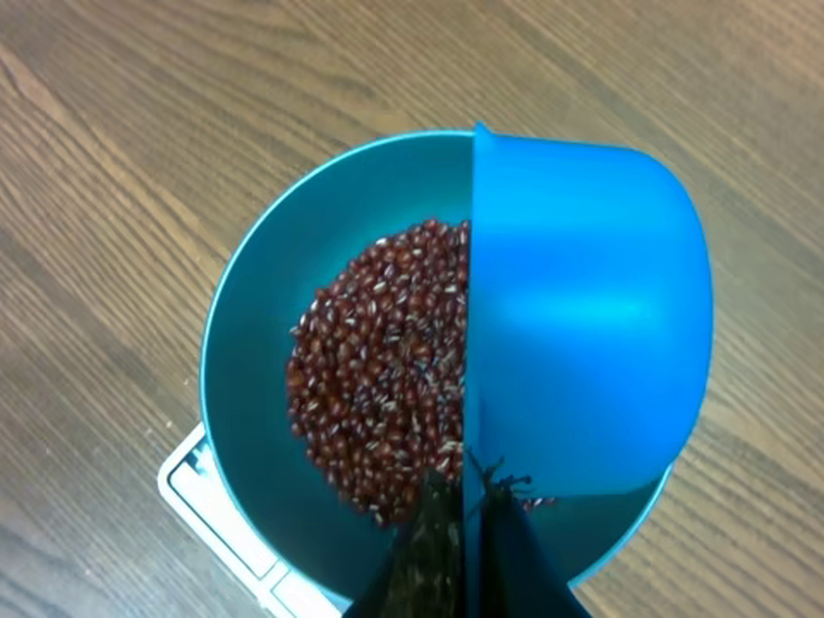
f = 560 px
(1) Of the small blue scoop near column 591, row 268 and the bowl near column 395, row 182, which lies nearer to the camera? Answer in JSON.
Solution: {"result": "small blue scoop"}
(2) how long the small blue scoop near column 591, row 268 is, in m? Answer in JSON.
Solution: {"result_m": 0.070}
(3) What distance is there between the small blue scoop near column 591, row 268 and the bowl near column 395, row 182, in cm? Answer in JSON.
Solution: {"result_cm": 14.3}
